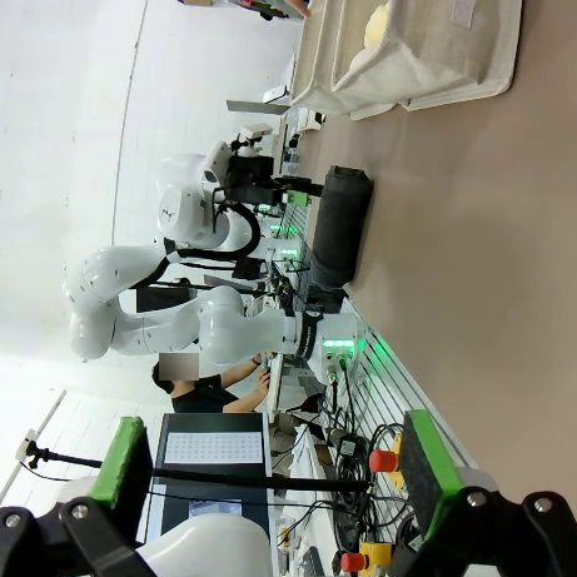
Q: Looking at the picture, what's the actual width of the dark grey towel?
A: Approximately 0.080 metres
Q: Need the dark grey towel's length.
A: Approximately 0.215 metres
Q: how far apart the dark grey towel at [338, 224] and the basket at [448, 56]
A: Approximately 0.401 metres
